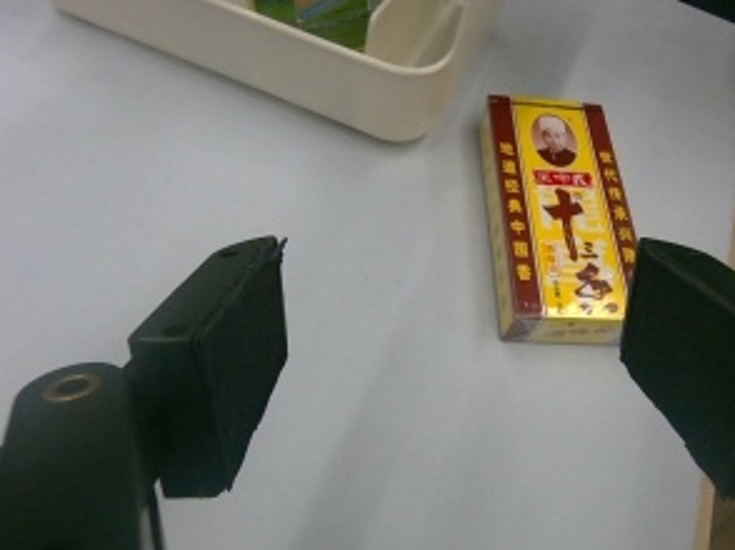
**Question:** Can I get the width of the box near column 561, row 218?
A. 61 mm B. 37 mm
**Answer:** A.

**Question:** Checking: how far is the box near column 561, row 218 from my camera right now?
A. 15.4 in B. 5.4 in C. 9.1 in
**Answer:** C.

